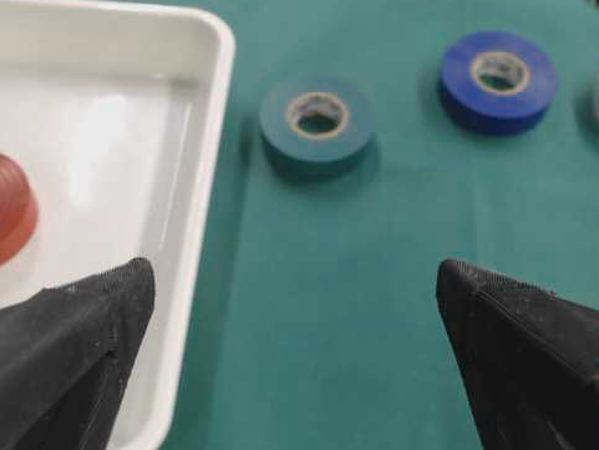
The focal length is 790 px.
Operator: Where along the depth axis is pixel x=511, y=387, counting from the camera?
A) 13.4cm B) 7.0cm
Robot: A) 13.4cm
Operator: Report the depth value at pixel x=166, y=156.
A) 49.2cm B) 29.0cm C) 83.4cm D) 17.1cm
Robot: A) 49.2cm
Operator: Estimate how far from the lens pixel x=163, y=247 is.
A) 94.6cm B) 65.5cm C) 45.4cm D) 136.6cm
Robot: C) 45.4cm
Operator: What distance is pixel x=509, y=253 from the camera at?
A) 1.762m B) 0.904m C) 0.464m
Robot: C) 0.464m
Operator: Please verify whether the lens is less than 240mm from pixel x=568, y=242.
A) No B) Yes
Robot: A) No
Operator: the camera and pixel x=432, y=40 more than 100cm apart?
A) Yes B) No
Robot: B) No
